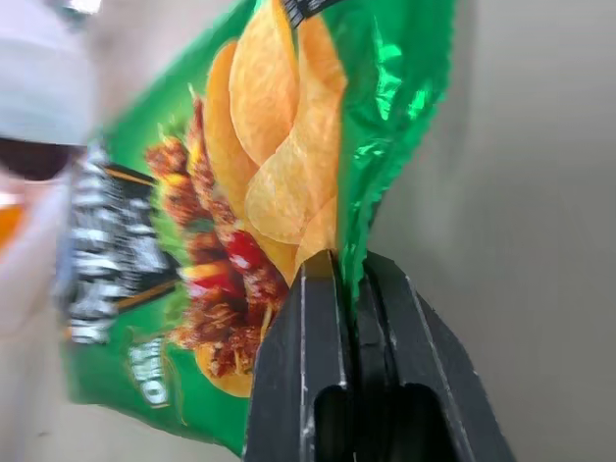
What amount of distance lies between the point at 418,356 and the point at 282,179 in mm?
61

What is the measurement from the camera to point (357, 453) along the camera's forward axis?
0.207ft

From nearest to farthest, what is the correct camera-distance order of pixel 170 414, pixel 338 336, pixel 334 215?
pixel 338 336
pixel 334 215
pixel 170 414

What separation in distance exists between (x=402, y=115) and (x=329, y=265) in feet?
0.11

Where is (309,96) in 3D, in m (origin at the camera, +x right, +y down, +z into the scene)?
(0.000, -0.035, 0.100)

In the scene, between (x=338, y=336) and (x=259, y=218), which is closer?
(x=338, y=336)

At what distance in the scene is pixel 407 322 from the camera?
0.07m

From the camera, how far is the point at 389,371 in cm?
6.2

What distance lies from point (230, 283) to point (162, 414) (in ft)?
0.18

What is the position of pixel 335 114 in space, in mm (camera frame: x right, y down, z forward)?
(7, -28, 93)

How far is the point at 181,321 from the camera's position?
132 mm

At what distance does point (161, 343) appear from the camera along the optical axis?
13.6cm

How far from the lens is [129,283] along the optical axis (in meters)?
0.15

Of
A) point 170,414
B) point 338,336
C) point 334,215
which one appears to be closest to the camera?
point 338,336

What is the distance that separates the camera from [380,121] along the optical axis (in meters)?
0.08

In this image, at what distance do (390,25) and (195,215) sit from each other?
87 mm

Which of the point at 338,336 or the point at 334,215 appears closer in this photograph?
the point at 338,336

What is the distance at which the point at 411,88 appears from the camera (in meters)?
0.08

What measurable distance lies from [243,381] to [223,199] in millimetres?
57

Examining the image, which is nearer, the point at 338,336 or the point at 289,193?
the point at 338,336

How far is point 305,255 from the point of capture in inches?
3.94

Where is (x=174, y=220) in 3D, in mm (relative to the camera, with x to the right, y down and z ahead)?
(-49, -4, 142)
